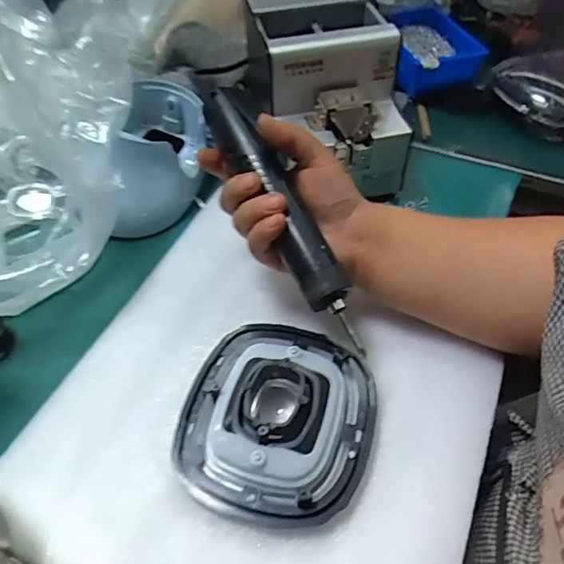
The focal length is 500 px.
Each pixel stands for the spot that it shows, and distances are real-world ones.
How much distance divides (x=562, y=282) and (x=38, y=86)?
0.476m

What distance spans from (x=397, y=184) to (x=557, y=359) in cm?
27.0

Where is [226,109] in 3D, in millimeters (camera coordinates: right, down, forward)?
(-42, -132, 382)

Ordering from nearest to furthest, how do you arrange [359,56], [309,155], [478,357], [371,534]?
[371,534] → [309,155] → [478,357] → [359,56]

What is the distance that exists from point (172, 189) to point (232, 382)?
0.235m

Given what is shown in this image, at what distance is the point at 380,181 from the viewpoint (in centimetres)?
50.9

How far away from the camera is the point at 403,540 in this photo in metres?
0.313

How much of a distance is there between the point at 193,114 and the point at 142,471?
37.2 centimetres

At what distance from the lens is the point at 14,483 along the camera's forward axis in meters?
0.336

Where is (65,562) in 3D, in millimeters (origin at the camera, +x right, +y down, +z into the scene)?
(-133, 171, 306)

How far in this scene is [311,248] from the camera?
13.51 inches

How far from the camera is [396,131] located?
470mm

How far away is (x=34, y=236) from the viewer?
0.514 metres

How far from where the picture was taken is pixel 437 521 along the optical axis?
12.50 inches

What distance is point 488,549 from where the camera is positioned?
352 millimetres

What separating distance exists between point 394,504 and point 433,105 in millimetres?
501

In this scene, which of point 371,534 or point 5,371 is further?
point 5,371

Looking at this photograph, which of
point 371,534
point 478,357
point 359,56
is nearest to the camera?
point 371,534

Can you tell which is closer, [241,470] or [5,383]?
[241,470]

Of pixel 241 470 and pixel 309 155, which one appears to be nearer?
pixel 241 470

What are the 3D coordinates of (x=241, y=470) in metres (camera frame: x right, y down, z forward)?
(-0.026, 0.122, 0.322)

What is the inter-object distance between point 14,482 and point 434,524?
27.8cm

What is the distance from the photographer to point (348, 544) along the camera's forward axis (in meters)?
0.314
